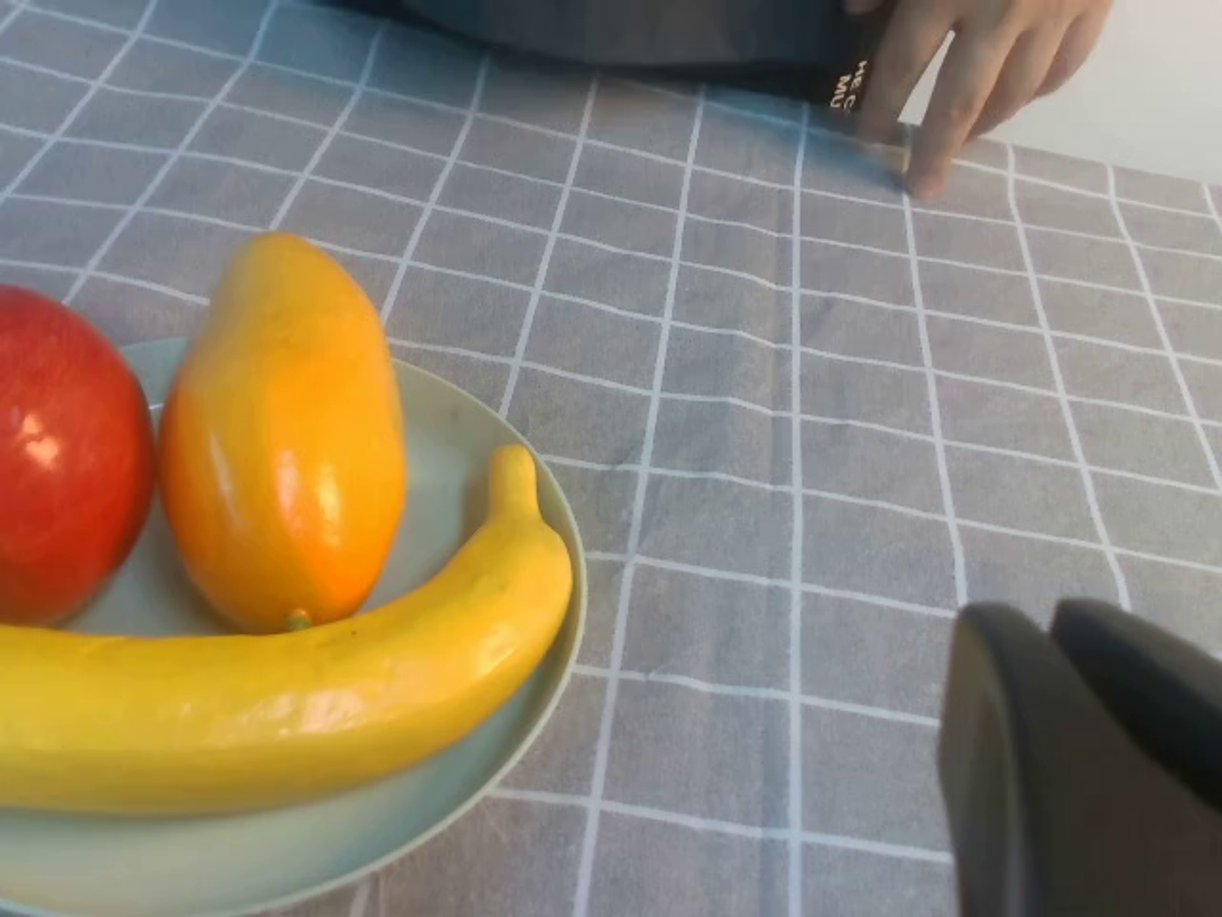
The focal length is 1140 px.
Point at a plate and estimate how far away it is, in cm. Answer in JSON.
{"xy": [65, 864], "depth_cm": 24.3}
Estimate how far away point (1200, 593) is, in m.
0.359
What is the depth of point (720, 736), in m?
0.293
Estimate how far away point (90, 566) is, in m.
0.279
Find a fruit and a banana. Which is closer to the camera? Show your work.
Fruit: at (79, 459), depth ≈ 27.2 cm
Banana: at (117, 725), depth ≈ 23.8 cm
Comparison: 23.8 < 27.2
Answer: banana
